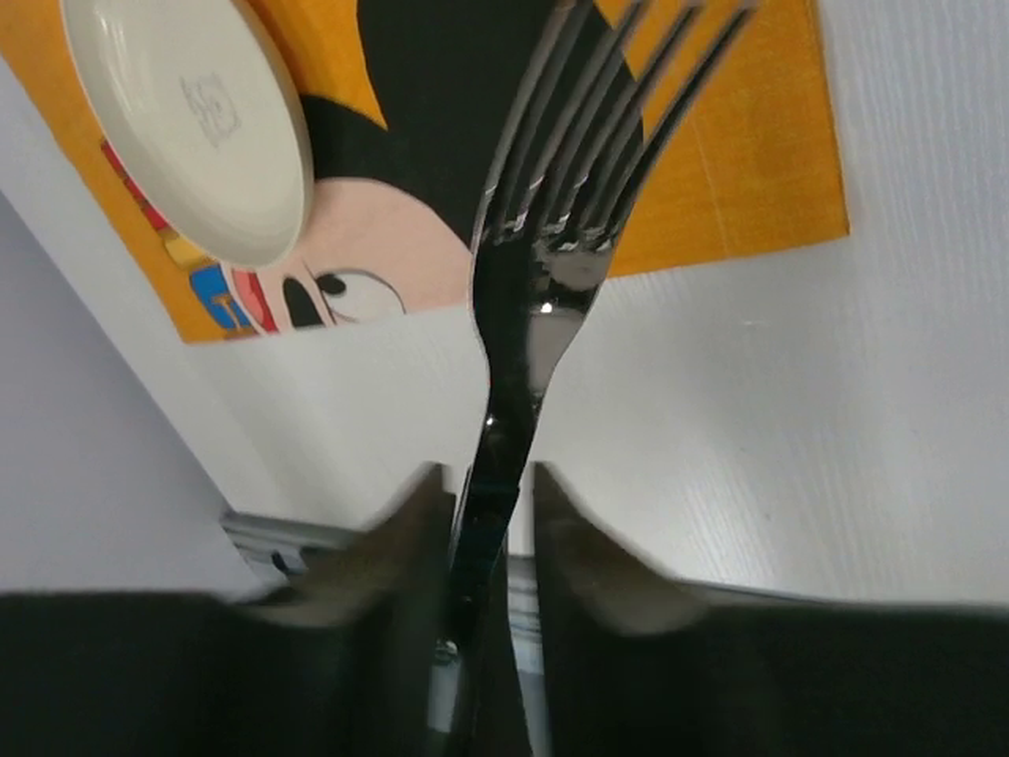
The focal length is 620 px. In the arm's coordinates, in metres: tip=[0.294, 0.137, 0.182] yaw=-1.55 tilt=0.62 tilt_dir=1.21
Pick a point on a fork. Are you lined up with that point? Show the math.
Fork: pixel (569, 174)
Where the gripper would land if it went straight down: (708, 234)
Offset right in the picture ≈ 0.014 m (measured parallel to the ground, though from here the point appears left of the landing spot)
Offset up in the picture ≈ 0.073 m
Picture right, in the arm's axes = (cos(yaw), sin(yaw)) = (cos(-1.55), sin(-1.55)) = (0.021, -1.000)
Picture up, in the arm's axes = (-sin(yaw), cos(yaw)) = (1.000, 0.021)
Move = offset right · picture right + offset up · picture up = 0.014 · (0.021, -1.000) + 0.073 · (1.000, 0.021) = (0.073, -0.012) m
New position = tip + move = (0.294, 0.137) + (0.073, -0.012) = (0.367, 0.125) m
Length of the move = √(0.073² + (-0.012)²) = 0.074 m
Lined up (within 0.02 m)? 0.074 ≥ 0.02, so no
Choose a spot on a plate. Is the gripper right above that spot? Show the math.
Plate: pixel (186, 85)
Where the gripper would land if it went straight down: (708, 234)
Offset right in the picture ≈ -0.332 m
Offset up in the picture ≈ 0.018 m
Picture right, in the arm's axes = (cos(yaw), sin(yaw)) = (cos(-1.55), sin(-1.55)) = (0.021, -1.000)
Picture up, in the arm's axes = (-sin(yaw), cos(yaw)) = (1.000, 0.021)
Move = offset right · picture right + offset up · picture up = -0.332 · (0.021, -1.000) + 0.018 · (1.000, 0.021) = (0.011, 0.332) m
New position = tip + move = (0.294, 0.137) + (0.011, 0.332) = (0.305, 0.469) m
Length of the move = √(0.011² + 0.332²) = 0.332 m
Lined up (within 0.02 m)? 0.332 ≥ 0.02, so no
